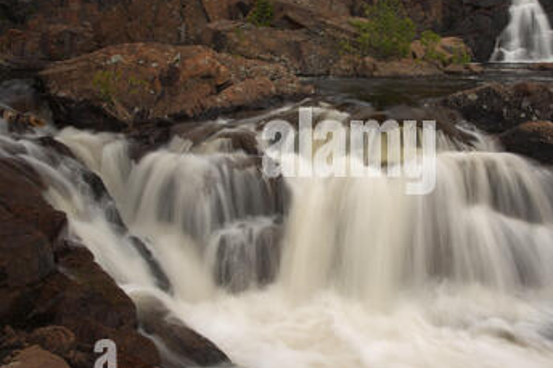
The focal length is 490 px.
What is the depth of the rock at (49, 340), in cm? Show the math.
Opposite edges: (32, 331), (73, 349)
Actual size ~ 35.9 cm
Size in pixels = sqrt((73 - 32)**2 + (349 - 331)**2) = 45 px
Distance from the camera = focal length * actual size / size in pixels = 490 * 35.9 / 45 = 390.9 cm
